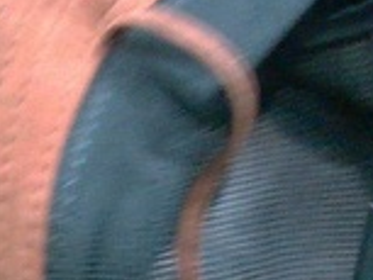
For this photo, is pixel 142,183 or pixel 354,20 closer to the camera?
pixel 142,183

Report the depth value at pixel 225,15.
about 14.5 centimeters

what is distance of pixel 103,181 to the camera
about 12.7 centimeters

Kindly provide the distance between pixel 225,15 and pixel 354,20.
about 4.8 centimeters

In this picture, how far from the camera is pixel 162,181?
about 13.2 centimeters

how far apart pixel 103,181 and pixel 162,181
about 1.5 centimeters

depth of pixel 133,195
about 12.9 centimeters

